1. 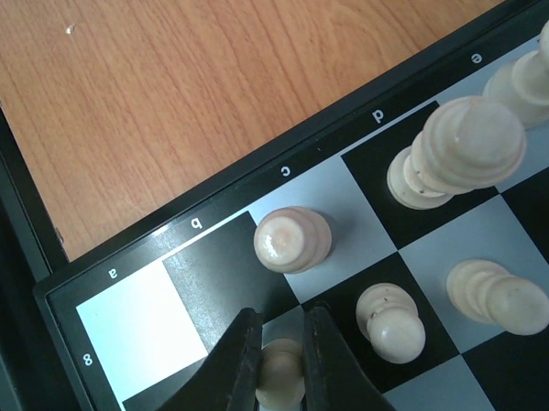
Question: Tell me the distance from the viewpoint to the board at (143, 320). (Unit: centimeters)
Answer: 11.2

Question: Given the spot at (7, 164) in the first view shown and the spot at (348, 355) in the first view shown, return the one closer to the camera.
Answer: spot at (348, 355) in the first view shown

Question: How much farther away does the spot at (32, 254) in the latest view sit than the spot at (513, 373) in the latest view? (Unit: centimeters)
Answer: 7.2

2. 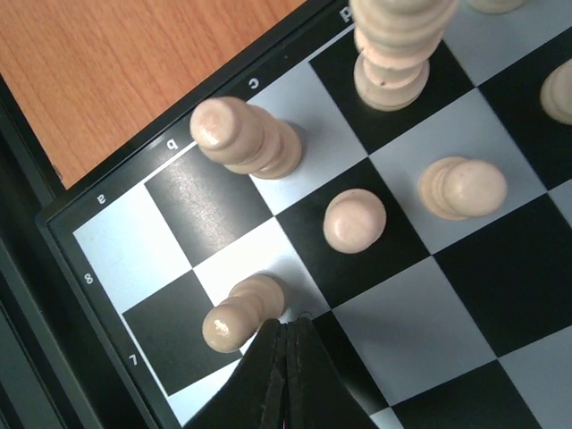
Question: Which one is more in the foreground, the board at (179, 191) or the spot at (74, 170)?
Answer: board at (179, 191)

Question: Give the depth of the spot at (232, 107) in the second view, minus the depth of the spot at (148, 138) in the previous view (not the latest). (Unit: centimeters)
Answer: -7.3

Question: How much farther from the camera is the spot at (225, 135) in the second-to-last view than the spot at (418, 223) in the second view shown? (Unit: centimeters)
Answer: 3.6

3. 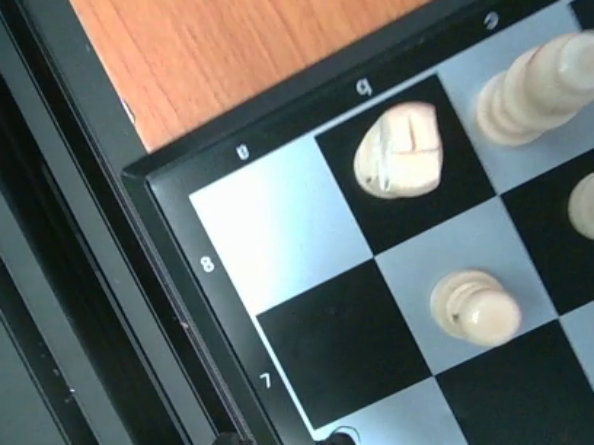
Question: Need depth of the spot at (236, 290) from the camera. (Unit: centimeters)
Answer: 13.7

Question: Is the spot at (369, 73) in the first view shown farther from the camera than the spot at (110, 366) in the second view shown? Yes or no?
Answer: No

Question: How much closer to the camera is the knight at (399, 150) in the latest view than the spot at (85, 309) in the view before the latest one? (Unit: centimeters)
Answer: 2.4

